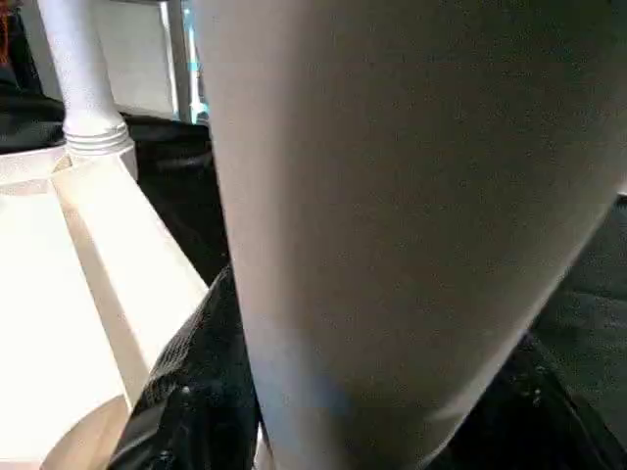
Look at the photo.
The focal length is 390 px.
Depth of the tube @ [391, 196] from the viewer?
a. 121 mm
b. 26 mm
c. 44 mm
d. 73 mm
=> c
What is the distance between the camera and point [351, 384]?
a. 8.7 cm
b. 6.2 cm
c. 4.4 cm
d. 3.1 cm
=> b
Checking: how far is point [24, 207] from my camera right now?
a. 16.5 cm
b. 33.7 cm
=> b
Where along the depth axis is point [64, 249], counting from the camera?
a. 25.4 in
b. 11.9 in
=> b
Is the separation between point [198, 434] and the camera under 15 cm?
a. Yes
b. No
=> a
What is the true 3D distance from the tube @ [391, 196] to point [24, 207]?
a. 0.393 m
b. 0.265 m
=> a
